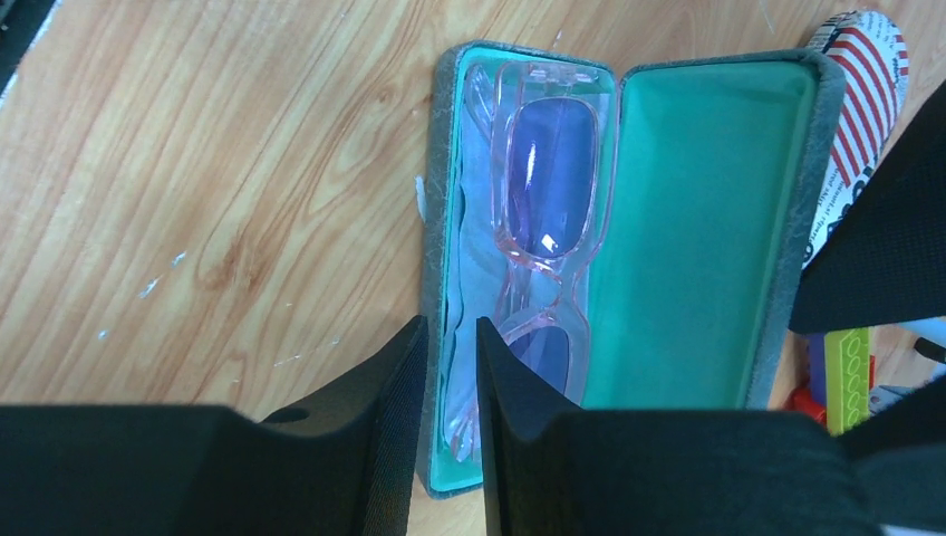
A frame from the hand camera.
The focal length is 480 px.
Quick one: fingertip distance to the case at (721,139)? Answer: 0.102 m
